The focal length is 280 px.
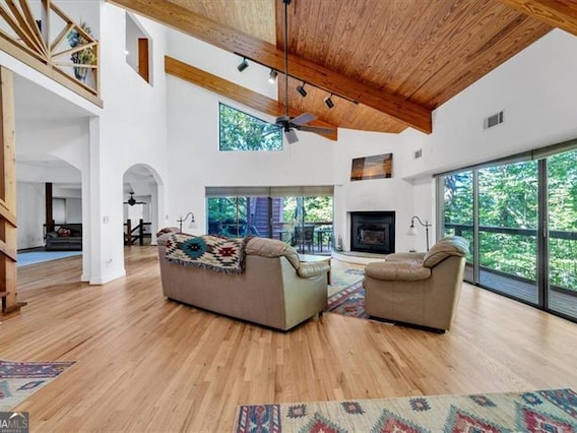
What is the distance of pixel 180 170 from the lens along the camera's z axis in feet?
25.6

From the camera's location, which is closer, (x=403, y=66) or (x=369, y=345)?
(x=369, y=345)

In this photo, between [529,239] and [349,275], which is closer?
[529,239]

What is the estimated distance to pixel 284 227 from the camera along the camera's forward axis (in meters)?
8.13

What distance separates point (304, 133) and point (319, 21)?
4168mm

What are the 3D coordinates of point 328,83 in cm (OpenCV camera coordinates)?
(67, -220, 464)

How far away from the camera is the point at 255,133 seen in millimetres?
8015

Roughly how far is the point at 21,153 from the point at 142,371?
15.9 feet

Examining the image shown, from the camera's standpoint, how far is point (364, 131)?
692 centimetres

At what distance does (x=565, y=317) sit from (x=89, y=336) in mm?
4995

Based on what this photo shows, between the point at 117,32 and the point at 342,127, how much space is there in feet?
16.9

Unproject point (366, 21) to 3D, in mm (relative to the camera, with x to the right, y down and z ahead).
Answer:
(915, -2288, 3286)

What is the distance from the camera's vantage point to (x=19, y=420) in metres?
1.61

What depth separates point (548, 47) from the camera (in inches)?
109

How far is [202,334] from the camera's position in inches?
108

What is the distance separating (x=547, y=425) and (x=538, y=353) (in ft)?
3.44

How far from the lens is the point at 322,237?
318 inches

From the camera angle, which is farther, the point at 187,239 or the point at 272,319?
the point at 187,239

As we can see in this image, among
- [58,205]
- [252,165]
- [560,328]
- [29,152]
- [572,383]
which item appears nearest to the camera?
[572,383]

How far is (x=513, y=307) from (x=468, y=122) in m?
2.54

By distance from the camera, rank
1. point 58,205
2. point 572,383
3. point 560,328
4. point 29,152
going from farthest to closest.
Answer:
point 58,205, point 29,152, point 560,328, point 572,383

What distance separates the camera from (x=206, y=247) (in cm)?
308

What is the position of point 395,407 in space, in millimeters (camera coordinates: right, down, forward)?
(653, 1160, 1699)
